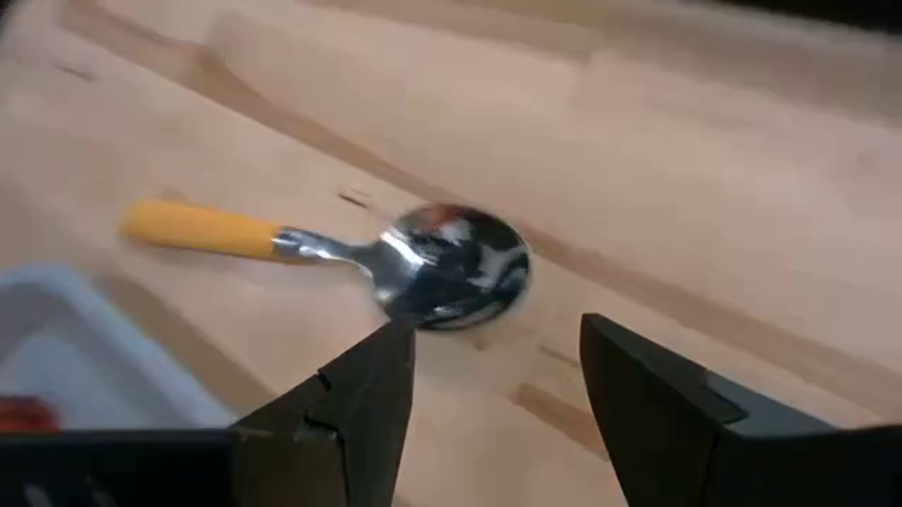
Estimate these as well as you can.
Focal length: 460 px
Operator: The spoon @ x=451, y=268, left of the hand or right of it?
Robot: left
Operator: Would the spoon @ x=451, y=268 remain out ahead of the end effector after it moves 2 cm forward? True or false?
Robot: True
